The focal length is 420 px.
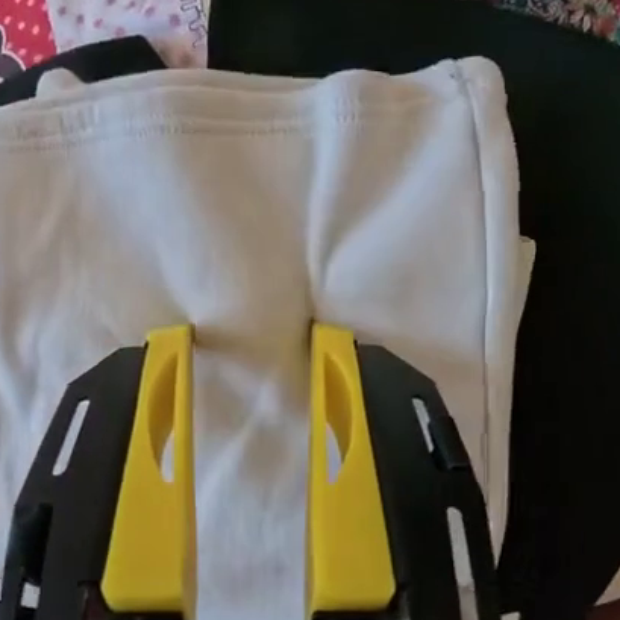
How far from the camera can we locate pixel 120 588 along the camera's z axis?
5.2 cm

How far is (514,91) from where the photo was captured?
156 millimetres

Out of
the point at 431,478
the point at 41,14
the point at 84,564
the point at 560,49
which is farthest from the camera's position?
the point at 41,14

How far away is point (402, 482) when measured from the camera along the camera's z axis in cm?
7.7

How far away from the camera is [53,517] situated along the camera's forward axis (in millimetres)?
60

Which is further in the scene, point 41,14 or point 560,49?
point 41,14

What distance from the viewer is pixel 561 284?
156 millimetres

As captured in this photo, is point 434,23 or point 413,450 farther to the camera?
point 434,23

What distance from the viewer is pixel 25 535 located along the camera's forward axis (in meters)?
0.06

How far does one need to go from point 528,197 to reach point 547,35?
0.260 feet

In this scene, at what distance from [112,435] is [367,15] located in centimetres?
18.2

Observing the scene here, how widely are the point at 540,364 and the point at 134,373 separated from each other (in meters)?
0.15

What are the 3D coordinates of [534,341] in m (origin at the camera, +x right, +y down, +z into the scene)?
(0.090, 0.011, 0.158)

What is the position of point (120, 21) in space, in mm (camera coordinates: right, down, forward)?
(-107, -181, 210)

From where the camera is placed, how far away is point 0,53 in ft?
0.74

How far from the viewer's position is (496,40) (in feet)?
0.51
